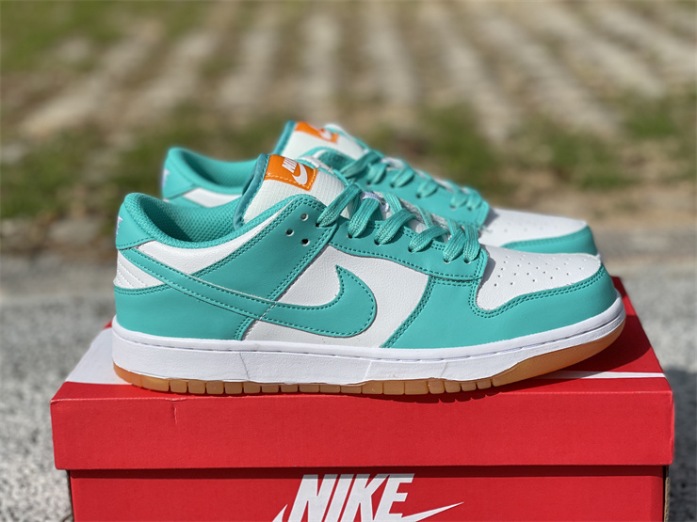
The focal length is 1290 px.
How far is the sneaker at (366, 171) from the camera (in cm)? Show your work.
Edge pixels: (163, 165), (586, 223)
Physical size across the line of sight ≈ 28.3 cm
Apparent size = sqrt((586 - 163)^2 + (223 - 165)^2) = 427 px
Depth = focal length * physical size / apparent size = 1290 * 28.3 / 427 = 85.5 cm
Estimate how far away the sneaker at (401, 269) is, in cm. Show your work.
Edge pixels: (115, 294), (620, 294)
Physical size across the line of sight ≈ 29.2 cm
Apparent size = 620 - 115 = 505 px
Depth = focal length * physical size / apparent size = 1290 * 29.2 / 505 = 74.6 cm
